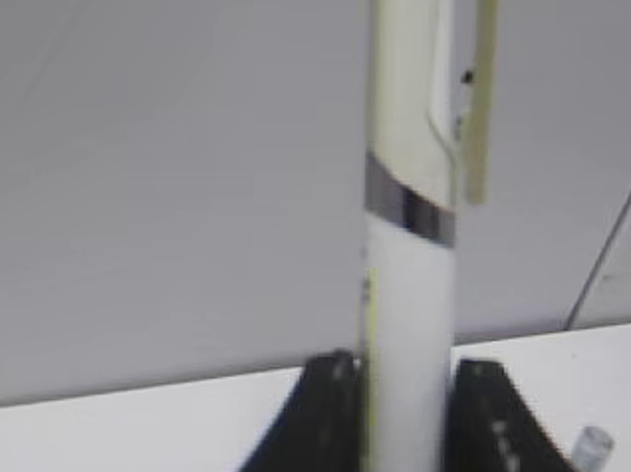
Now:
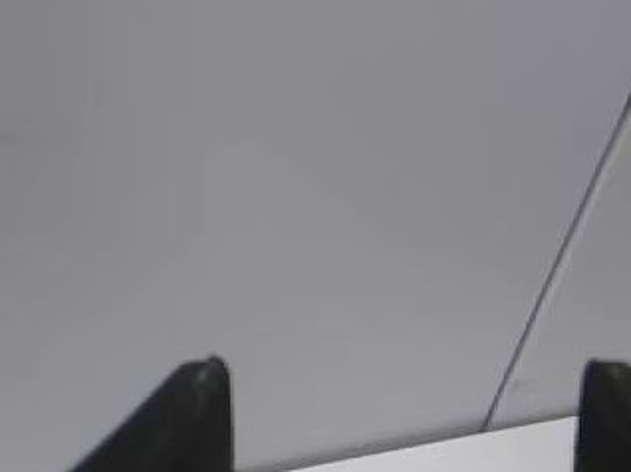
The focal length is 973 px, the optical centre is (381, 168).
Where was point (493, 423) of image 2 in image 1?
[578, 320]
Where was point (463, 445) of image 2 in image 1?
[545, 344]
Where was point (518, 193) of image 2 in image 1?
[625, 55]
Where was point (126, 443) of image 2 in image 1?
on the gripper
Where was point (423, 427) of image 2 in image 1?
[504, 323]
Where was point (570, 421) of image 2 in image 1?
out of view
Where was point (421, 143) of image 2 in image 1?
out of view
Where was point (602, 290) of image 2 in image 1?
out of view
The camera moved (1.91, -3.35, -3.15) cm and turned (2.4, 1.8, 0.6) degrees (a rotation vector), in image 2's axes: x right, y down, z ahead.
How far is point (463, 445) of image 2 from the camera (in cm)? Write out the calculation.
Same point in image 1: (545, 344)
Lens distortion: small
Corrected for the turn = (545, 344) rotated by (-2.4, -1.8, -0.6) degrees = (517, 384)
Parallax in y = 384 - 445 = -61 px
Pixels from centre = 384 - 168 = 216 px
Depth = (focal length * move down - pixels from centre * move ahead) / parallax = (973 * (-3.35) - 216 * (-3.15)) / (-61) = (-3259.55 - (-680.4)) / (-61) = -2579.15 / (-61) = 42.3 cm
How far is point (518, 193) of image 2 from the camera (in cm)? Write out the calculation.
Same point in image 1: (625, 55)
Lens distortion: small
Corrected for the turn = (625, 55) rotated by (-2.4, -1.8, -0.6) degrees = (591, 94)
Parallax in y = 94 - 193 = -99 px
Pixels from centre = 94 - 168 = -74 px
Depth = (focal length * move down - pixels from centre * move ahead) / parallax = (973 * (-3.35) - (-74) * (-3.15)) / (-99) = (-3259.55 - 233.1) / (-99) = -3492.65 / (-99) = 35.3 cm
